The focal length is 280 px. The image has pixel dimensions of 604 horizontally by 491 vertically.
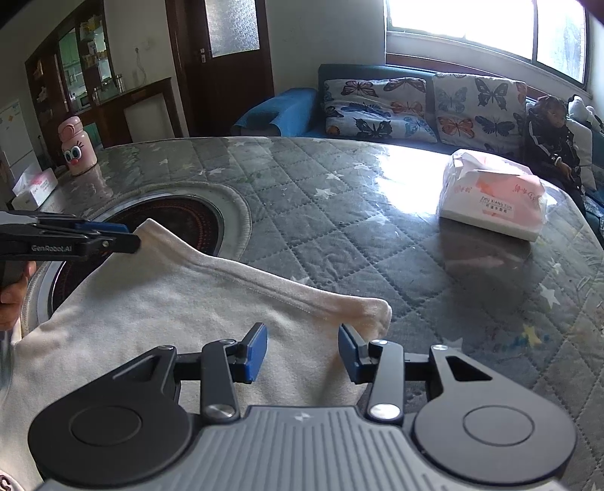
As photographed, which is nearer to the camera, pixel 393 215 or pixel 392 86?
pixel 393 215

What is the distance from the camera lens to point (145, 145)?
571mm

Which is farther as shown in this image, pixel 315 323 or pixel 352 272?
pixel 352 272

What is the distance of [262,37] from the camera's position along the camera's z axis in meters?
1.497

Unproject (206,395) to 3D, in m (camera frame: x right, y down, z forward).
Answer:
(-0.024, 0.033, 0.061)

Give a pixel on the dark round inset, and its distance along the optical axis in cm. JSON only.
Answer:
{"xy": [188, 223], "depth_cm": 30.7}

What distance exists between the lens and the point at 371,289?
215mm

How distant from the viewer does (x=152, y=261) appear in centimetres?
24.9

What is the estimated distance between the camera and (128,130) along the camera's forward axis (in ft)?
6.769

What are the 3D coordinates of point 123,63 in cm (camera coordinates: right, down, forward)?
(-169.1, -188.0, 172.1)

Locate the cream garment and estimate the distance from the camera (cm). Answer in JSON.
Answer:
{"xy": [158, 313], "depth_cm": 20.7}

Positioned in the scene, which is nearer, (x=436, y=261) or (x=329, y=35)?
(x=436, y=261)

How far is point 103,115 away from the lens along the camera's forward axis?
4.598 ft

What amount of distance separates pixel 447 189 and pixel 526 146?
5.053ft

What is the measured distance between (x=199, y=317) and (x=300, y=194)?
189 millimetres

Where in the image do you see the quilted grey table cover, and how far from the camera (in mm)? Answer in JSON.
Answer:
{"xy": [339, 211], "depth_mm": 294}

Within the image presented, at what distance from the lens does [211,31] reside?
1.719 m

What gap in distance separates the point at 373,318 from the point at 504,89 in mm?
1777

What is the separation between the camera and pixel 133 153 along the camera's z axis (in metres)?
0.546

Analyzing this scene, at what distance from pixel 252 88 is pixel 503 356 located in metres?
2.368
